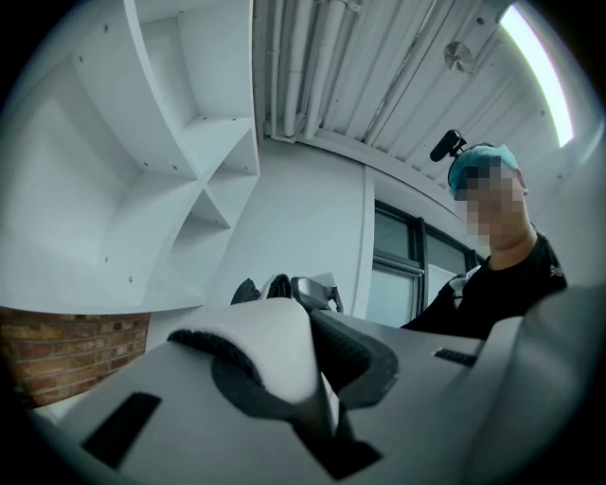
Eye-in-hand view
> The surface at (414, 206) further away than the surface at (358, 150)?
Yes.
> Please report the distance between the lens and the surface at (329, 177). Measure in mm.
Looks like 1156 millimeters.
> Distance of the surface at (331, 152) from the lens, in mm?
Roughly 1269 millimeters from the viewpoint.
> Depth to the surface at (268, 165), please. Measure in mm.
About 1106 millimeters from the camera.
